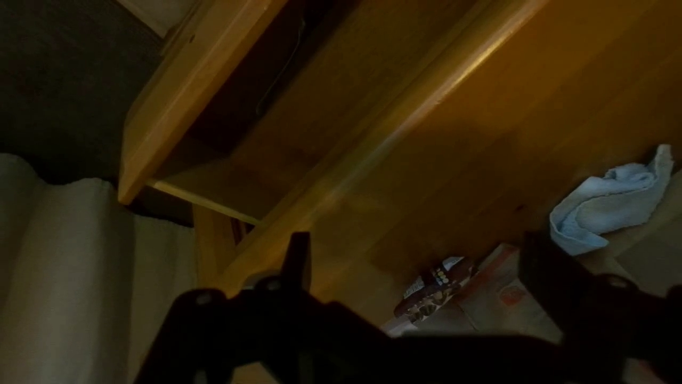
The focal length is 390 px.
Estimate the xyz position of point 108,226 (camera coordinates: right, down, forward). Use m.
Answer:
(-0.629, 0.087, 1.050)

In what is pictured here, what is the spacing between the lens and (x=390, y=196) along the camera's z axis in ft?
1.133

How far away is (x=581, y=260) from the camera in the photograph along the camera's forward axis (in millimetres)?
505

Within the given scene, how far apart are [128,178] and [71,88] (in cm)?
81.4

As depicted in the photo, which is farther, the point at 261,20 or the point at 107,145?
the point at 107,145

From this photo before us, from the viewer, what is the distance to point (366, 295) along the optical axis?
1.470 feet

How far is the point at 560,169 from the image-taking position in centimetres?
41.2

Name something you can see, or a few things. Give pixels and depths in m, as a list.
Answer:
- wrapper (433, 288): 0.425 m
- drawer (178, 106): 0.373 m

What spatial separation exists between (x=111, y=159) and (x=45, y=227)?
0.868 feet

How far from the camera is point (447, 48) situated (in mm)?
303

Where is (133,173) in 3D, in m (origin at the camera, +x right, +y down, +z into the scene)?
(-0.211, -0.022, 0.393)

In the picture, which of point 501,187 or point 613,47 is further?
point 501,187

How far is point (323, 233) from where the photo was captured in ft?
1.144

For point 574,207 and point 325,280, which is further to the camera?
point 574,207

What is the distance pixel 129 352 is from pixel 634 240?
3.287 feet

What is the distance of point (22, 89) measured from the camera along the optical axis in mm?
973

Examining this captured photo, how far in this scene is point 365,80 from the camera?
0.550m

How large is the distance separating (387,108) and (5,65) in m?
1.066
